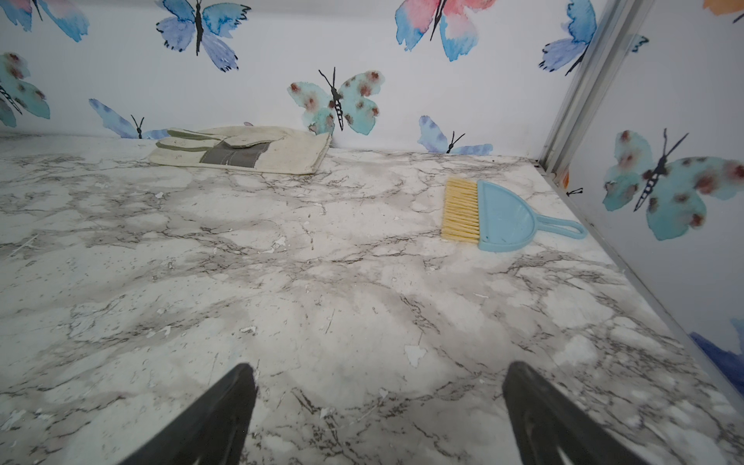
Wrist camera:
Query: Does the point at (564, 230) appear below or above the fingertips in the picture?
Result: above
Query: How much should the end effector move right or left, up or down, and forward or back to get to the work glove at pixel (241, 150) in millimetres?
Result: left: 207 millimeters, up: 12 millimeters, forward: 345 millimeters
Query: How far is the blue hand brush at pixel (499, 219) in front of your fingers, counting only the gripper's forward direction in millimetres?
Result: 219 millimeters
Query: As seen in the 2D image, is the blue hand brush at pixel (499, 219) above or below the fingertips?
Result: above
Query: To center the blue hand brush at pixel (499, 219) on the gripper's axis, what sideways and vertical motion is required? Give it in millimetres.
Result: right: 145 millimeters, down: 37 millimeters
